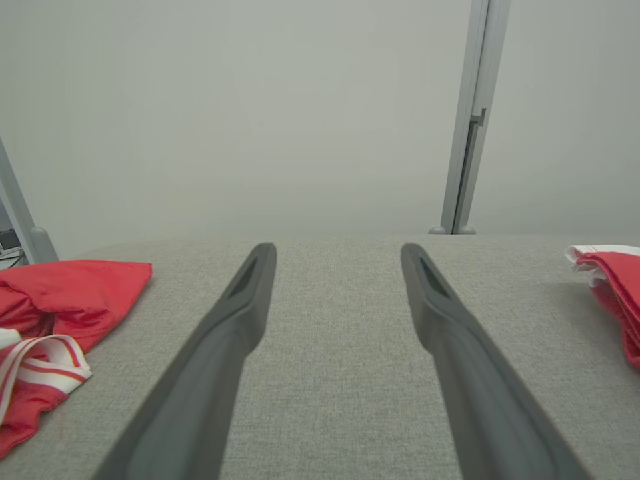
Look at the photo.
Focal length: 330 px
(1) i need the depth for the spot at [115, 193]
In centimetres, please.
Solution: 76.9
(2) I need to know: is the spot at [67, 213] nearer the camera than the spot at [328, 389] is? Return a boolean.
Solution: False
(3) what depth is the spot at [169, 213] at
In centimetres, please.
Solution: 78.6
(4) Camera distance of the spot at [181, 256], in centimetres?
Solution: 42.9
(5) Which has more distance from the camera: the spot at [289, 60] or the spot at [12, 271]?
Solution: spot at [289, 60]
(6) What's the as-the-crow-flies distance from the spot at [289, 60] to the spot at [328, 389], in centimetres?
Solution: 58.9
